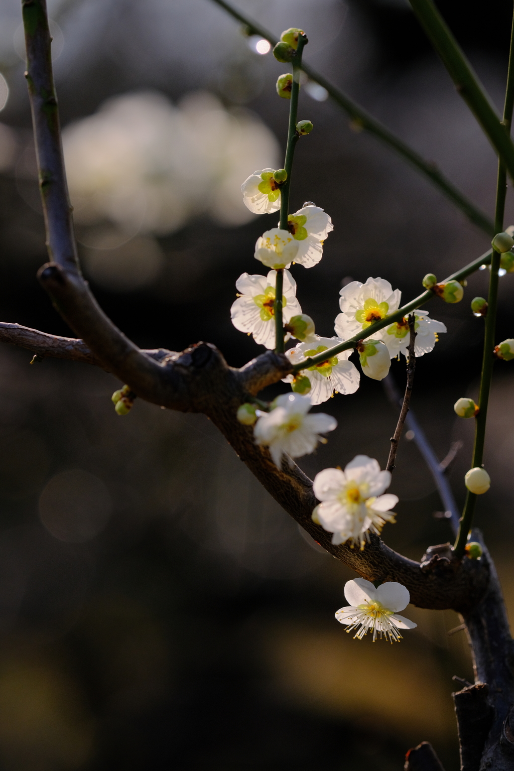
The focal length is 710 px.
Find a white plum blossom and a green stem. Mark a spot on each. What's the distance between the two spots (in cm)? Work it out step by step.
White plum blossom: pixel (354, 500), depth ≈ 18.4 cm
Green stem: pixel (287, 187), depth ≈ 21.4 cm
Difference across the image ≈ 9.1 cm
Depth difference = 21.4 − 18.4 = 3.0 cm
Distance = √(difference across the image² + depth difference²) = √(9.1² + 3.0²) = 9.6 cm
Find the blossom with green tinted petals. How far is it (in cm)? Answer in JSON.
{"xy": [375, 609], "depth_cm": 23.0}
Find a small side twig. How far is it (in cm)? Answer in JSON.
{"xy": [406, 396], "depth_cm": 21.2}
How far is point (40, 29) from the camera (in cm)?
18.5
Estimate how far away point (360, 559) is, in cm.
23.3
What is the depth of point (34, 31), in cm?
18.4
